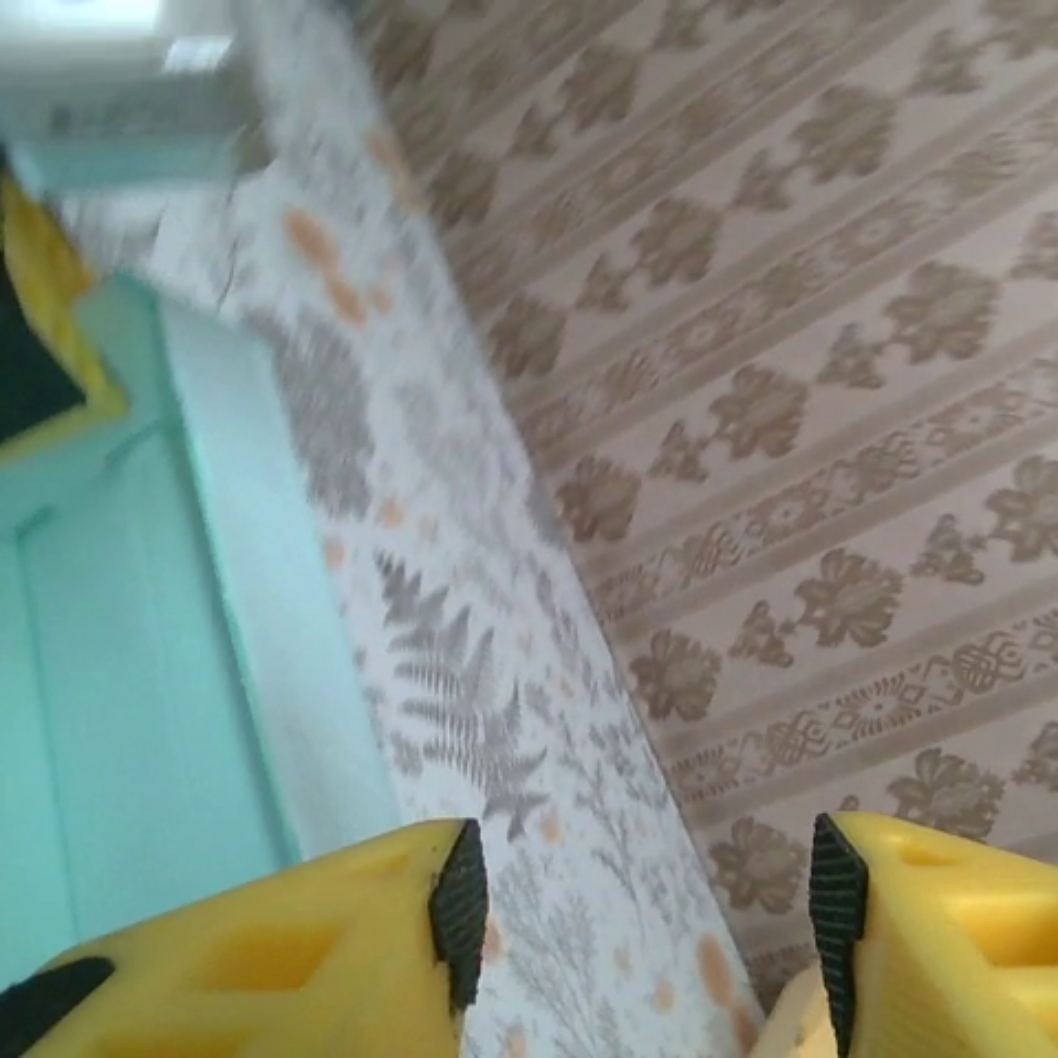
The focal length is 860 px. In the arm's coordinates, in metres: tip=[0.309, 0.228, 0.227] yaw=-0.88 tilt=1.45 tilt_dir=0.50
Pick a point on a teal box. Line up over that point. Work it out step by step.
Teal box: pixel (153, 737)
Going straight down, the gripper lands: left of the picture
Error right in the picture: about 0.000 m
Error up in the picture: about 0.078 m
Picture right, in the arm's axes = (cos(yaw), sin(yaw)) = (cos(-0.88), sin(-0.88)) = (0.637, -0.771)
Picture up, in the arm's axes = (-sin(yaw), cos(yaw)) = (0.771, 0.637)
Move = error right * picture right + error up * picture up = 0.000 * (0.637, -0.771) + 0.078 * (0.771, 0.637) = (0.060, 0.050) m
Goal = tip + move = (0.309, 0.228) + (0.060, 0.050) = (0.369, 0.278) m
Length of the move = sqrt(0.060^2 + 0.050^2) = 0.078 m
Lined up before the move (within 0.02 m)? 0.078 >= 0.02, so no
